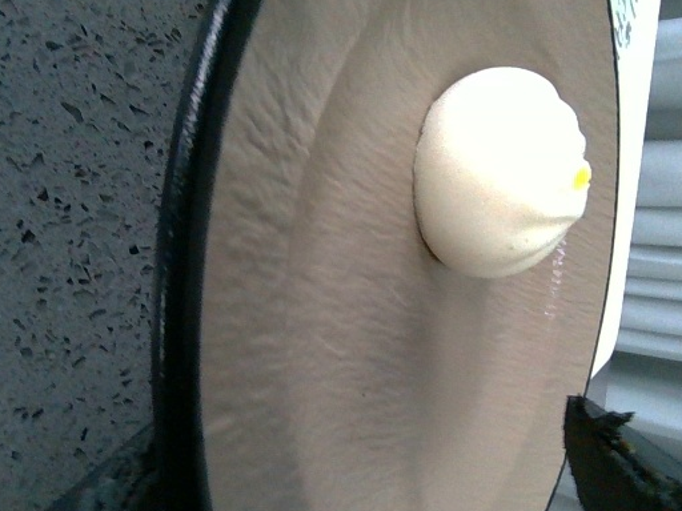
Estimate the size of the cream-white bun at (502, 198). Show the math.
Physical size ~ 5.3 cm
Endpoints: (502, 68), (502, 276)
Apparent size = 276 - 68 = 208 px
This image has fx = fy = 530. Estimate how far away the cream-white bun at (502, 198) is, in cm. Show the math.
Distance = focal length * physical size / apparent size = 530 * 5.3 / 208 = 13.5 cm
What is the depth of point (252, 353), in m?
0.076
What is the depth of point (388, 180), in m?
0.134
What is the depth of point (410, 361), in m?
0.156
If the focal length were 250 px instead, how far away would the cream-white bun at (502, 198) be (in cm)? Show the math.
Distance = focal length * physical size / apparent size = 250 * 5.3 / 208 = 6.4 cm
